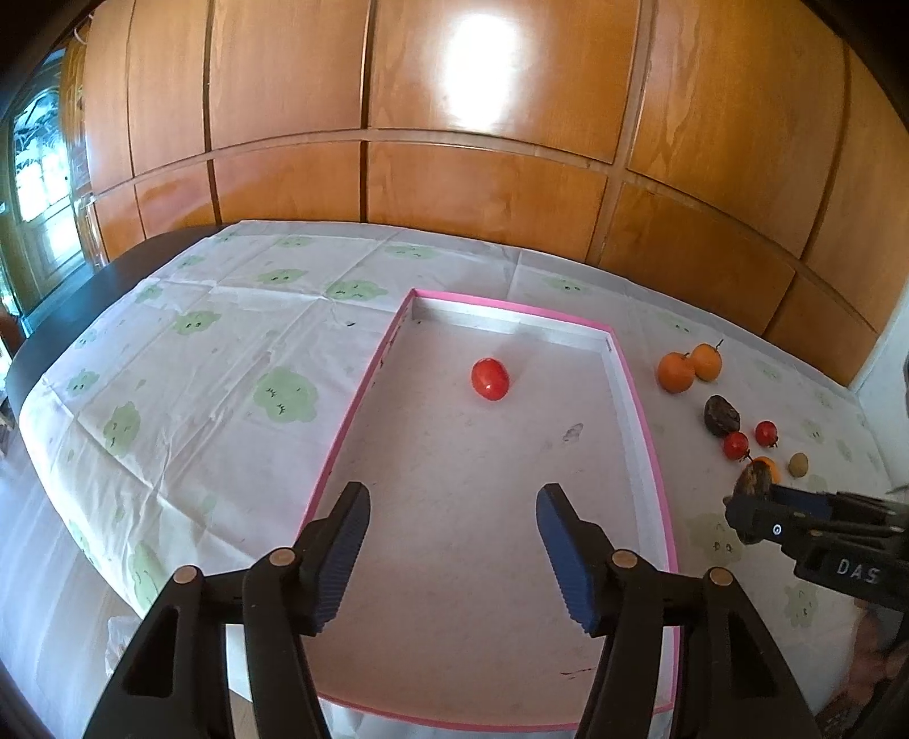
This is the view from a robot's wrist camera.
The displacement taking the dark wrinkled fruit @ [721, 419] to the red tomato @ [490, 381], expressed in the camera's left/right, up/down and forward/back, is 8.7 inches to the left, 1.3 inches up and 0.5 inches back.
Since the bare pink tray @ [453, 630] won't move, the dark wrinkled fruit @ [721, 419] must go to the left in the image to meet it.
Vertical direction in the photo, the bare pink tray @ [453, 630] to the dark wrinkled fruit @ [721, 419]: up.
